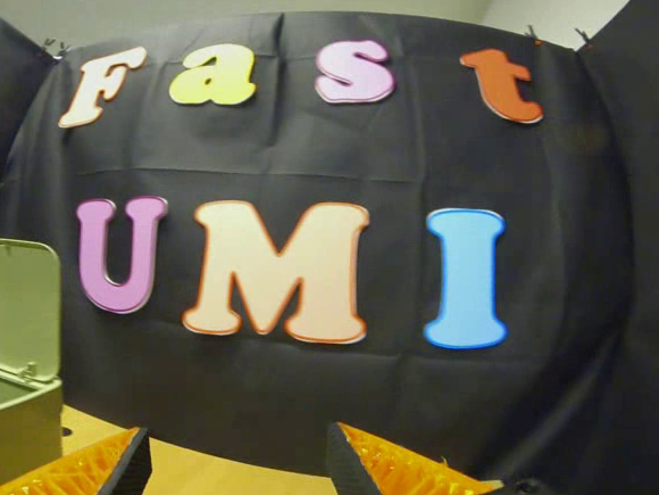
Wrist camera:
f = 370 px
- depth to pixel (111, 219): 77.1 centimeters.
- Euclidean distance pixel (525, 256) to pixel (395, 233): 28.7 centimeters.
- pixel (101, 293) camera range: 72.8 centimeters.
